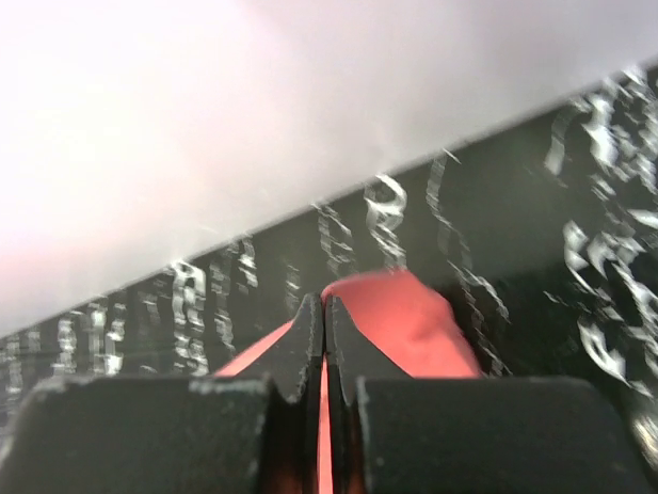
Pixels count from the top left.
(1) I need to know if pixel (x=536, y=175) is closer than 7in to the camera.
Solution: No
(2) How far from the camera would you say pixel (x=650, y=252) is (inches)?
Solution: 8.0
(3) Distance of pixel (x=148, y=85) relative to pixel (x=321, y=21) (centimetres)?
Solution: 7.4
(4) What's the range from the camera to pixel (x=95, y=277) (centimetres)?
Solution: 41.1
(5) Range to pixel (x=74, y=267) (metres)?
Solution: 0.370
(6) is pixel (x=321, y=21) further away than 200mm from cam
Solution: No
